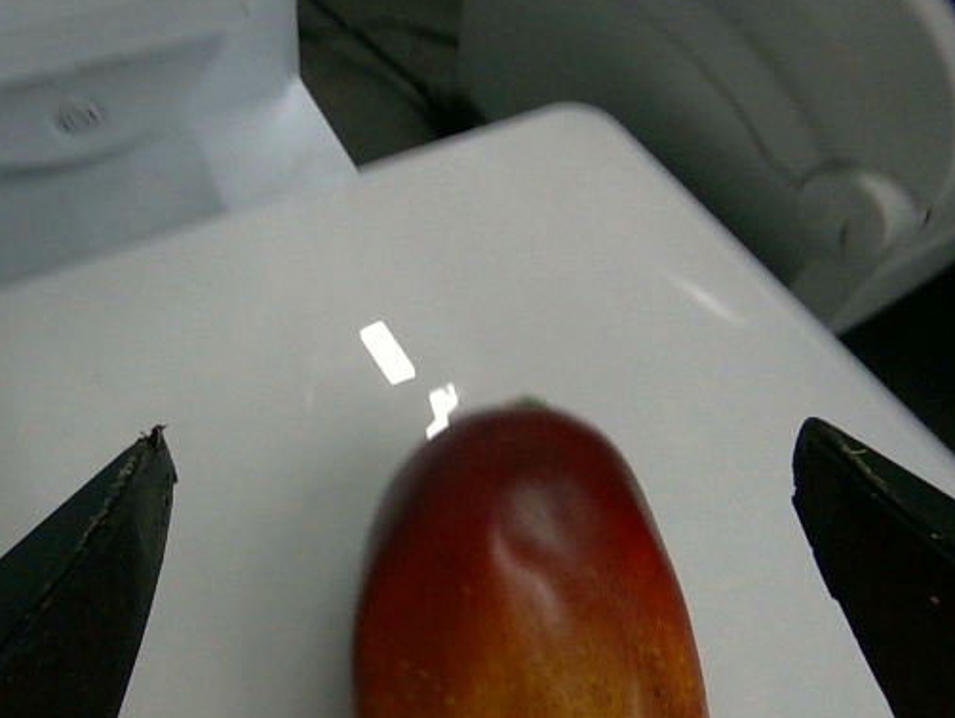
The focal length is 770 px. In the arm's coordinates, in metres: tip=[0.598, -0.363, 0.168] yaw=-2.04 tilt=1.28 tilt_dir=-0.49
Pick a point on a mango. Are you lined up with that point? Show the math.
Mango: pixel (531, 589)
Going straight down, the gripper lands at: (446, 580)
Offset right in the picture ~ 0.014 m
Offset up in the picture ~ -0.002 m
Picture right, in the arm's axes = (cos(yaw), sin(yaw)) = (cos(-2.04), sin(-2.04)) = (-0.452, -0.892)
Picture up, in the arm's axes = (-sin(yaw), cos(yaw)) = (0.892, -0.452)
Move = offset right * picture right + offset up * picture up = 0.014 * (-0.452, -0.892) + (-0.002) * (0.892, -0.452) = (-0.008, -0.012) m
New position = tip + move = (0.598, -0.363) + (-0.008, -0.012) = (0.590, -0.375) m
Length of the move = sqrt((-0.008)**2 + (-0.012)**2) = 0.014 m
Lined up (within 0.02 m)? 0.014 < 0.02, so yes
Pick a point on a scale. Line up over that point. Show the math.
Scale: pixel (263, 343)
Going straight down, the gripper lands at: (446, 580)
Offset right in the picture ~ -0.046 m
Offset up in the picture ~ 0.093 m
Picture right, in the arm's axes = (cos(yaw), sin(yaw)) = (cos(-2.04), sin(-2.04)) = (-0.452, -0.892)
Picture up, in the arm's axes = (-sin(yaw), cos(yaw)) = (0.892, -0.452)
Move = offset right * picture right + offset up * picture up = -0.046 * (-0.452, -0.892) + 0.093 * (0.892, -0.452) = (0.104, -0.001) m
New position = tip + move = (0.598, -0.363) + (0.104, -0.001) = (0.702, -0.364) m
Length of the move = sqrt(0.104**2 + (-0.001)**2) = 0.104 m
Lined up to begin with (within 0.02 m)? 0.104 >= 0.02, so no
